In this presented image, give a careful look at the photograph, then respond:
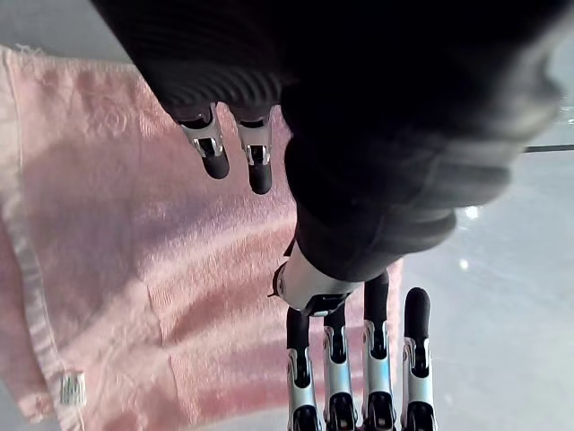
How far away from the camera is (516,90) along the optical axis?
0.042 meters

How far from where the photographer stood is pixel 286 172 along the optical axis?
0.071 meters

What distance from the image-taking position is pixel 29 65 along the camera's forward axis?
8.34 inches

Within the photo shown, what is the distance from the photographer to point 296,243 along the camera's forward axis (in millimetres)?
92

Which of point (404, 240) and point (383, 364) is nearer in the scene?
point (404, 240)

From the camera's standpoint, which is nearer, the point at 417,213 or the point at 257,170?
the point at 417,213

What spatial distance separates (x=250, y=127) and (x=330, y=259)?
0.311 ft

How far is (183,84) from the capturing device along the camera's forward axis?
0.078 metres

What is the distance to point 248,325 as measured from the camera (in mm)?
247

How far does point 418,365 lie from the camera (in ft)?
0.464

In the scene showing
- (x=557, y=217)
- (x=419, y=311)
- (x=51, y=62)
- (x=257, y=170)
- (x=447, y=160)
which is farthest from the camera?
(x=557, y=217)

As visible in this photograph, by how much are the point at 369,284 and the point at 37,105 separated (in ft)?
0.918

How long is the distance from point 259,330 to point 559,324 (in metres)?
0.375

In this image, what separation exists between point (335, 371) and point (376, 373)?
0.072 ft

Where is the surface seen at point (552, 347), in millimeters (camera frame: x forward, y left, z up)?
(346, -332, -157)

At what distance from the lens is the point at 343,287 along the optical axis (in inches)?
3.64

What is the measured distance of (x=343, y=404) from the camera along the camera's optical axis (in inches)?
5.73

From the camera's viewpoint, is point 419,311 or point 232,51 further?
point 419,311

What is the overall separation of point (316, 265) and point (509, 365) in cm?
41.0

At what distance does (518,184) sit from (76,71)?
44.4cm

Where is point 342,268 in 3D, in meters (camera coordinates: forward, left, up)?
(0.083, -0.015, -0.013)

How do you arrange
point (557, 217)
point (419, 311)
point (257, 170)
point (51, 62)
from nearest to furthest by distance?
point (419, 311), point (257, 170), point (51, 62), point (557, 217)

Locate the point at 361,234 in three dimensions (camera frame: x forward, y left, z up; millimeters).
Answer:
(67, -17, -2)
